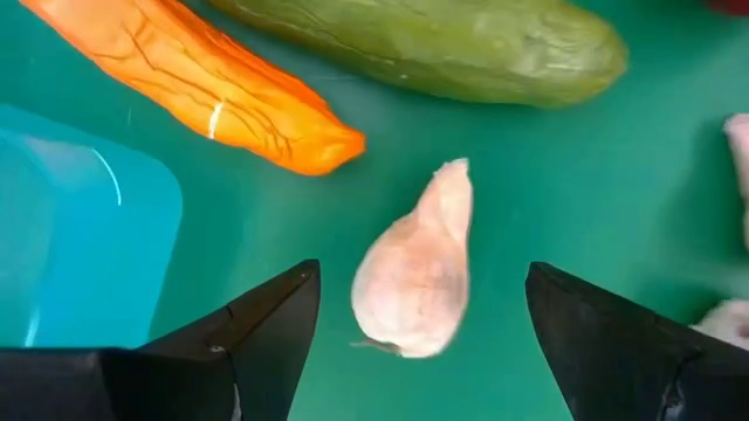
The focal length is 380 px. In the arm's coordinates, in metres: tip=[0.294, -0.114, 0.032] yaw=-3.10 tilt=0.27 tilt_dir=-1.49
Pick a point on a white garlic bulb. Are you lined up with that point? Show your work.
White garlic bulb: at (417, 281)
Spot straight below the gripper: (407, 263)
Offset right in the picture ≈ 0.004 m
Offset up in the picture ≈ -0.006 m
Picture right, in the arm's axes = (cos(yaw), sin(yaw)) = (cos(-3.10), sin(-3.10)) = (-0.999, -0.042)
Picture up, in the arm's axes = (-sin(yaw), cos(yaw)) = (0.042, -0.999)
Move = offset right · picture right + offset up · picture up = 0.004 · (-0.999, -0.042) + (-0.006) · (0.042, -0.999) = (-0.004, 0.006) m
Target = tip + move = (0.294, -0.114) + (-0.004, 0.006) = (0.290, -0.108) m
Length of the move = √((-0.004)² + 0.006²) = 0.007 m
Lined up (within 0.02 m)? 0.007 < 0.02, so yes
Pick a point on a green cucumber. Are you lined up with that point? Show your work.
Green cucumber: at (433, 42)
Spot straight below the gripper: (407, 263)
Offset right in the picture ≈ 0.008 m
Offset up in the picture ≈ 0.072 m
Picture right, in the arm's axes = (cos(yaw), sin(yaw)) = (cos(-3.10), sin(-3.10)) = (-0.999, -0.042)
Picture up, in the arm's axes = (-sin(yaw), cos(yaw)) = (0.042, -0.999)
Move = offset right · picture right + offset up · picture up = 0.008 · (-0.999, -0.042) + 0.072 · (0.042, -0.999) = (-0.005, -0.072) m
Target = tip + move = (0.294, -0.114) + (-0.005, -0.072) = (0.289, -0.186) m
Length of the move = √((-0.005)² + (-0.072)²) = 0.072 m
Lined up (within 0.02 m)? 0.072 ≥ 0.02, so no
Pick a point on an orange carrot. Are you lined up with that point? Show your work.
Orange carrot: at (200, 81)
Spot straight below the gripper: (407, 263)
Offset right in the picture ≈ -0.073 m
Offset up in the picture ≈ 0.065 m
Picture right, in the arm's axes = (cos(yaw), sin(yaw)) = (cos(-3.10), sin(-3.10)) = (-0.999, -0.042)
Picture up, in the arm's axes = (-sin(yaw), cos(yaw)) = (0.042, -0.999)
Move = offset right · picture right + offset up · picture up = -0.073 · (-0.999, -0.042) + 0.065 · (0.042, -0.999) = (0.076, -0.062) m
Target = tip + move = (0.294, -0.114) + (0.076, -0.062) = (0.370, -0.176) m
Length of the move = √(0.076² + (-0.062)²) = 0.098 m
Lined up (within 0.02 m)? 0.098 ≥ 0.02, so no
